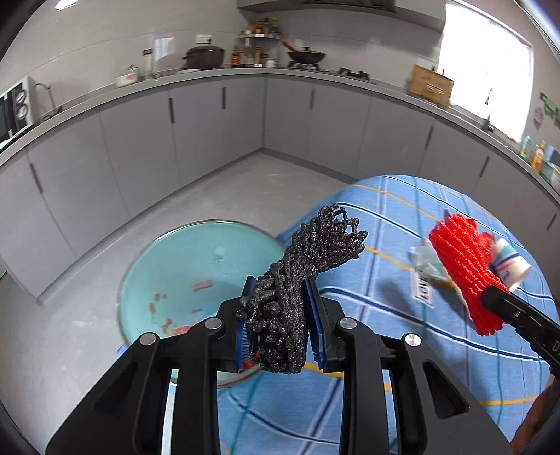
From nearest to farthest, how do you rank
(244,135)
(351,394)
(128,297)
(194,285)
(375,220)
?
(351,394), (128,297), (375,220), (194,285), (244,135)

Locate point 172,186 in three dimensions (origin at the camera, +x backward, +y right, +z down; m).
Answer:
(-1.199, -0.656, -0.252)

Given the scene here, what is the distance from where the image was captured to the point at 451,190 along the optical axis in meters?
0.431

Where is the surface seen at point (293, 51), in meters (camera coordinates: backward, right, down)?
(-1.241, 0.099, -1.316)

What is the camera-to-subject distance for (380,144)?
126.0cm

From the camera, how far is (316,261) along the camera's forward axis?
0.132m

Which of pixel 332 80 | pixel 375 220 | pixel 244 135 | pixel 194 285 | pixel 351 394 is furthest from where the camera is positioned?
pixel 244 135

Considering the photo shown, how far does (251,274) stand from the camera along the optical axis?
34.6 centimetres

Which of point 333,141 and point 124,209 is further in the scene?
point 333,141

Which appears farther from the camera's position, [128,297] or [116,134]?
[116,134]

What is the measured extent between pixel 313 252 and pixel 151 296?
258 mm

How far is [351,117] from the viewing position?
4.141ft

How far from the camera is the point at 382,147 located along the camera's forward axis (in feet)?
4.133

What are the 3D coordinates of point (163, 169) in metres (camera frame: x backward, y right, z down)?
(-1.090, -0.660, -0.333)

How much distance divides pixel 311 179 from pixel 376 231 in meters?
1.381

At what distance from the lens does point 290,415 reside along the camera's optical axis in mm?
148

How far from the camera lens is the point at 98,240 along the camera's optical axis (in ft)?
2.832

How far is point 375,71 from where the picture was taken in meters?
1.360

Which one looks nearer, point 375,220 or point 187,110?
point 375,220

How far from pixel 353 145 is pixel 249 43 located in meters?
1.473

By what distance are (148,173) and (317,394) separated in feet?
3.995

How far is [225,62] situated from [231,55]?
0.106 meters

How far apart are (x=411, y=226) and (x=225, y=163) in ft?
4.711
